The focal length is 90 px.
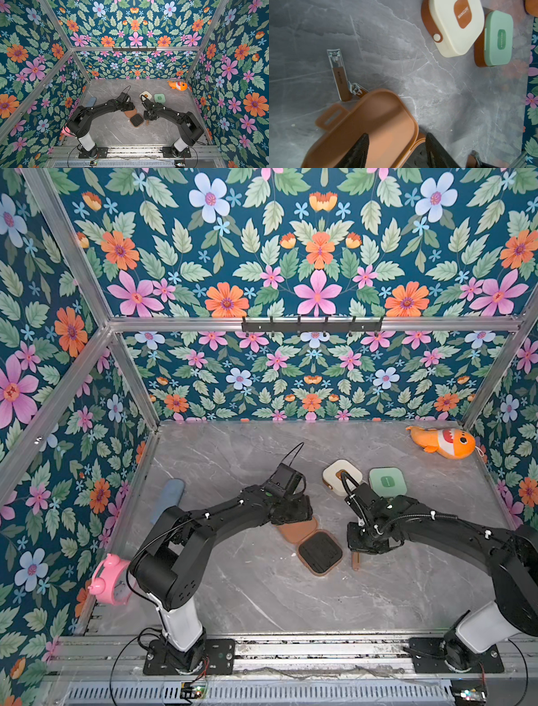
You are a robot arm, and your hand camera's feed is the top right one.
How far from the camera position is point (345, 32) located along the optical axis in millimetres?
111

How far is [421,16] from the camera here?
151 mm

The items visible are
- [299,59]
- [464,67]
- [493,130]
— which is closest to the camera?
[299,59]

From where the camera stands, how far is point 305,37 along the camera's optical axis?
0.097 metres

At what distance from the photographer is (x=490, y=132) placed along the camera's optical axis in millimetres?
283

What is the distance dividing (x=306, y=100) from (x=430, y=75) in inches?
6.80

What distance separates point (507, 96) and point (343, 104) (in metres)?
0.485

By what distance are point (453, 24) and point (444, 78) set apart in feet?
0.278

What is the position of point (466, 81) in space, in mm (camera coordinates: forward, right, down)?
(214, 154, -7)

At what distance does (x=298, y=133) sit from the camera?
0.100 metres

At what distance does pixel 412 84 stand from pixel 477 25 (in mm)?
156

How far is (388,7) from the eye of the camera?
0.426 ft

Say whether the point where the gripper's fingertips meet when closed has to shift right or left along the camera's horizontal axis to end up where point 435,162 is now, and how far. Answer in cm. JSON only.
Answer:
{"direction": "right", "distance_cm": 2.8}

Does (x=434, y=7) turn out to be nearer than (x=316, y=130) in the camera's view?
No

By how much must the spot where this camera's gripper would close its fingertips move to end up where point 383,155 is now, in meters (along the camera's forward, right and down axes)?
(0.029, -0.021, 0.038)

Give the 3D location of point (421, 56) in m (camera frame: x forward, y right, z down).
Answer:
(0.158, 0.039, -0.044)

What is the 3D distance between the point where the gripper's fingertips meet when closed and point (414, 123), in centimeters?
4.9

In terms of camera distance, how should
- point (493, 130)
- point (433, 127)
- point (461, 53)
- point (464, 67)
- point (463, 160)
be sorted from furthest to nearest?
1. point (493, 130)
2. point (463, 160)
3. point (464, 67)
4. point (433, 127)
5. point (461, 53)

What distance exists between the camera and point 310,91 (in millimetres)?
102

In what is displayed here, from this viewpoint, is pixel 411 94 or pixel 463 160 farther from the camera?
pixel 463 160

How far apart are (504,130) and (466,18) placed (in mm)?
397

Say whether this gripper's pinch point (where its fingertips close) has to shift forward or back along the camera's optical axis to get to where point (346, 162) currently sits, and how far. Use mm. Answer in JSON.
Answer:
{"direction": "back", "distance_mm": 35}

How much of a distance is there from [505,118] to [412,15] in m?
0.438

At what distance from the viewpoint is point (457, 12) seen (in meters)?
0.146

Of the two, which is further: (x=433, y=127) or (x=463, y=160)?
(x=463, y=160)

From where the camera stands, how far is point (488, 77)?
0.837 ft

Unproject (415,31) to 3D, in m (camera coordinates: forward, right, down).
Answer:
(0.150, 0.027, -0.080)
